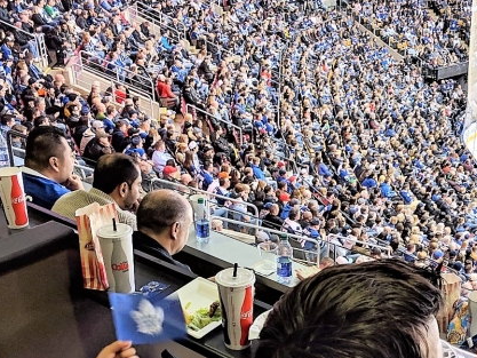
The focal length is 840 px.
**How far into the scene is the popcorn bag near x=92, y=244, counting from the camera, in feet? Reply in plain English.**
I'd say 6.1 ft.

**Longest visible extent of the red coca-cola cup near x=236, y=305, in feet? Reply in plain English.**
I'd put the red coca-cola cup near x=236, y=305 at 0.5 ft.

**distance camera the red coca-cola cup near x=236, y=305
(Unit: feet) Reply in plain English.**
5.4 ft, roughly.

